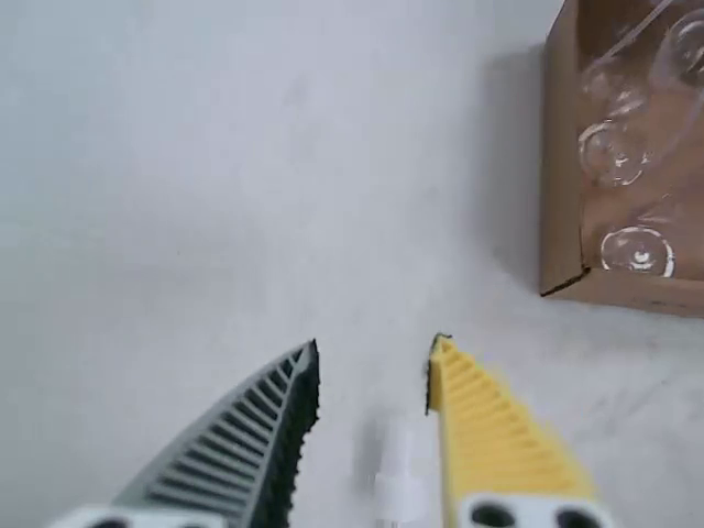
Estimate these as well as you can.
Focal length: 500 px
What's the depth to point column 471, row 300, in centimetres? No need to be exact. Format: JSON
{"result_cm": 24}
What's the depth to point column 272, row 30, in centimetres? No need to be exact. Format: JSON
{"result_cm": 25}
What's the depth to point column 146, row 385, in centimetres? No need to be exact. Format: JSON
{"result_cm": 23}
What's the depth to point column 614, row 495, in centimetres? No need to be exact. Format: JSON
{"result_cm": 23}
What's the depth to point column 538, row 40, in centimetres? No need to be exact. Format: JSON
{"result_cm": 26}
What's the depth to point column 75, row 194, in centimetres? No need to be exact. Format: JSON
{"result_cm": 24}
